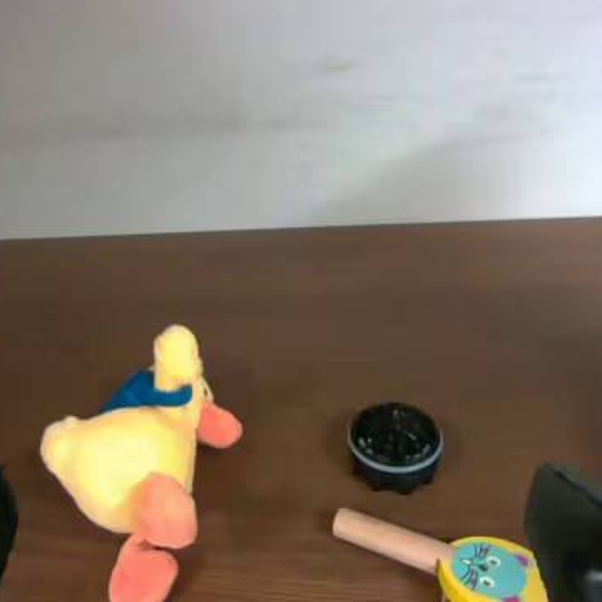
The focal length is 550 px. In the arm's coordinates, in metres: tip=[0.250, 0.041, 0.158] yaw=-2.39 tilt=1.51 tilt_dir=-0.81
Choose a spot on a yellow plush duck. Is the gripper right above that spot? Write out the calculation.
Yellow plush duck: pixel (117, 457)
Going straight down, the gripper lands: below the image
Error right in the image: about -0.087 m
Error up in the image: about 0.128 m
Image right, in the arm's axes = (cos(yaw), sin(yaw)) = (cos(-2.39), sin(-2.39)) = (-0.731, -0.683)
Image up, in the arm's axes = (-sin(yaw), cos(yaw)) = (0.683, -0.731)
Move = error right * image right + error up * image up = -0.087 * (-0.731, -0.683) + 0.128 * (0.683, -0.731) = (0.151, -0.034) m
Goal = tip + move = (0.250, 0.041) + (0.151, -0.034) = (0.401, 0.007) m
Distance to move = sqrt(0.151^2 + (-0.034)^2) = 0.155 m
Lined up (within 0.02 m)? 0.155 >= 0.02, so no
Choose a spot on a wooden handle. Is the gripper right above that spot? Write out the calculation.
Wooden handle: pixel (400, 544)
Going straight down, the gripper lands: below the image
Error right in the image: about 0.047 m
Error up in the image: about 0.101 m
Image right, in the arm's axes = (cos(yaw), sin(yaw)) = (cos(-2.39), sin(-2.39)) = (-0.731, -0.683)
Image up, in the arm's axes = (-sin(yaw), cos(yaw)) = (0.683, -0.731)
Move = error right * image right + error up * image up = 0.047 * (-0.731, -0.683) + 0.101 * (0.683, -0.731) = (0.035, -0.106) m
Goal = tip + move = (0.250, 0.041) + (0.035, -0.106) = (0.285, -0.065) m
Distance to move = sqrt(0.035^2 + (-0.106)^2) = 0.112 m
Lined up (within 0.02 m)? 0.112 >= 0.02, so no
